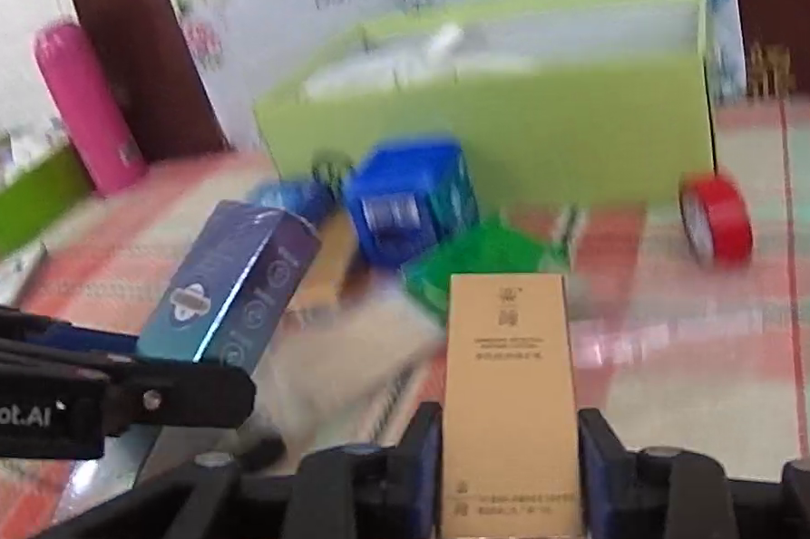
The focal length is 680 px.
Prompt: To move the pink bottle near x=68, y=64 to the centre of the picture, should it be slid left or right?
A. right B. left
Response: A.

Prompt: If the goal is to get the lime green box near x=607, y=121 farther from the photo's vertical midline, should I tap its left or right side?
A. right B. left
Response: B.

